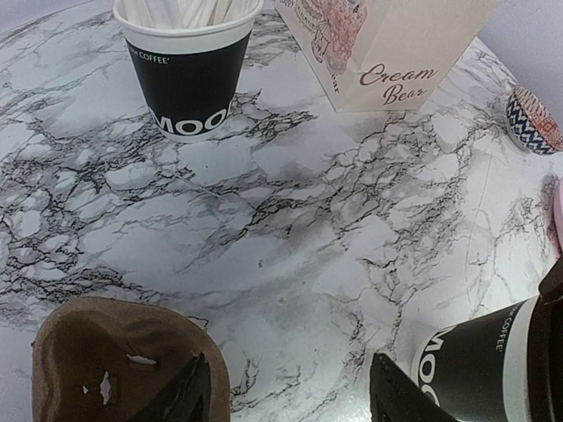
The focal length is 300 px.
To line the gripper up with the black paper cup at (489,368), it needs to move nine centimetres right.
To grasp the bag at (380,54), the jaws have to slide right.
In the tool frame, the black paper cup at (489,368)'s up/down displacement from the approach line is two centimetres down.
